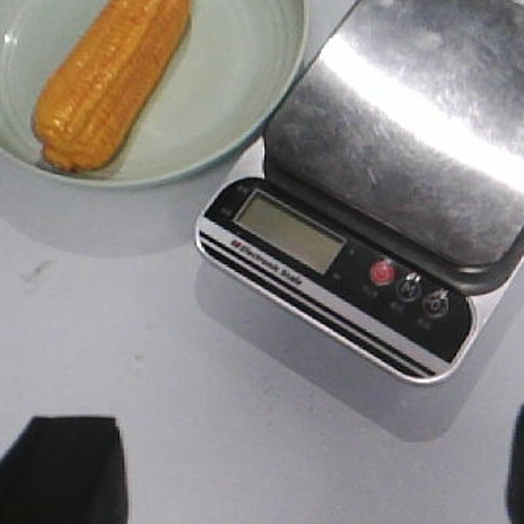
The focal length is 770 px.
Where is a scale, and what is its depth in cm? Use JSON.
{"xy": [386, 208], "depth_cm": 36.2}
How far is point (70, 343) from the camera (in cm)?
39.0
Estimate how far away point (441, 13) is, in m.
0.403
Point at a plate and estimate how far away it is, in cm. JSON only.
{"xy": [235, 63], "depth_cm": 44.1}
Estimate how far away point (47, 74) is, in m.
0.448
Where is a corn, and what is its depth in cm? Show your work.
Pixel: (88, 106)
Edges: (79, 41), (154, 84)
Apparent size = √((154 - 79)² + (84 - 41)²) = 86 px
Physical size ≈ 4.4 cm
Depth = focal length × physical size / apparent size = 770 × 4.4 / 86 = 39.4 cm
